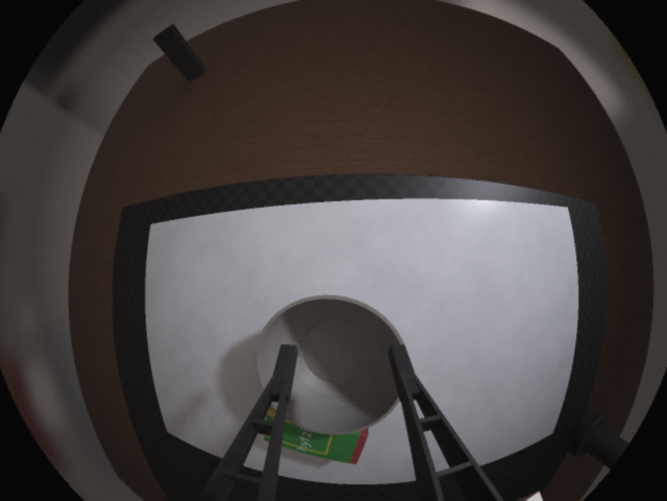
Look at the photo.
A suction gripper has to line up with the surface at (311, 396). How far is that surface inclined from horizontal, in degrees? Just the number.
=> 56
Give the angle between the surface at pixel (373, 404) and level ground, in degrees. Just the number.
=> 72
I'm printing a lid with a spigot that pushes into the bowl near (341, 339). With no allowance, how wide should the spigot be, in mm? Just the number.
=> 109
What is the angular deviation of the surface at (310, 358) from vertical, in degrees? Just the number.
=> 89
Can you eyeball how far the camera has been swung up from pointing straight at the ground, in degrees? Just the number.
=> 12
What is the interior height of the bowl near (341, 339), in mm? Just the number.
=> 49
